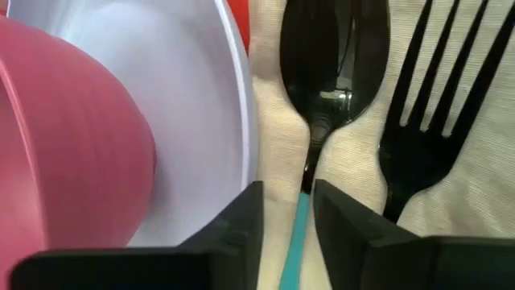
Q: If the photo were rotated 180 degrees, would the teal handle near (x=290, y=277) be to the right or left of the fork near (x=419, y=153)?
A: Right
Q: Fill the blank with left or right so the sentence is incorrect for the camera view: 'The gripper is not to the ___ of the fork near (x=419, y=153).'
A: Left
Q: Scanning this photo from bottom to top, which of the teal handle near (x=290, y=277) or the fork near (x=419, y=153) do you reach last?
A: The fork
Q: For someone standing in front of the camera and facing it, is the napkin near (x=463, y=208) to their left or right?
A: Left
